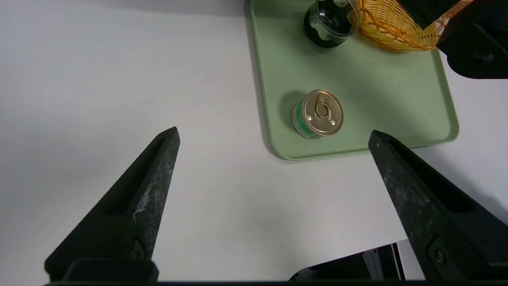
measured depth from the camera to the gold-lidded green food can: 34.7 cm
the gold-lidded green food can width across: 7.2 cm
